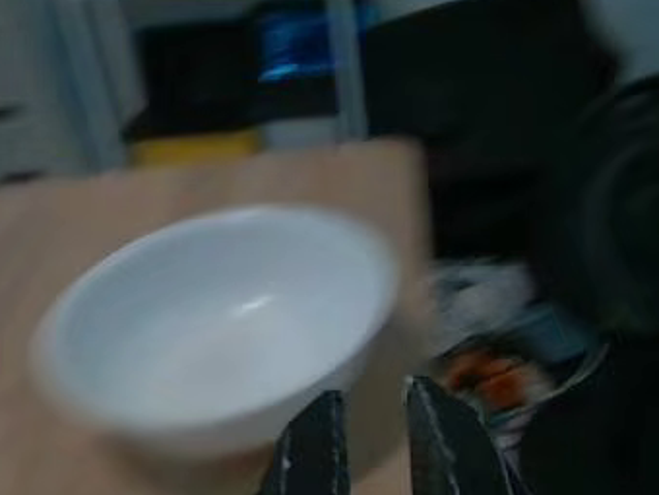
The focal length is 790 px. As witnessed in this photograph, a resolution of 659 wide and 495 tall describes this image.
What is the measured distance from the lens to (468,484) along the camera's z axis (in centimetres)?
7.9

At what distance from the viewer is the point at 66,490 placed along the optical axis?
39.5cm

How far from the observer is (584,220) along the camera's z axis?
35.86 inches

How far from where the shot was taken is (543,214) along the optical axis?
0.907 m

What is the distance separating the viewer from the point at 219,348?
41.0 centimetres

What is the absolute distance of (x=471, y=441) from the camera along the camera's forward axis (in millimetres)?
86

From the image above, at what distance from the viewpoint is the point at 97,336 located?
40.4 centimetres

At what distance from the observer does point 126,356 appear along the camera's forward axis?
40.8 centimetres
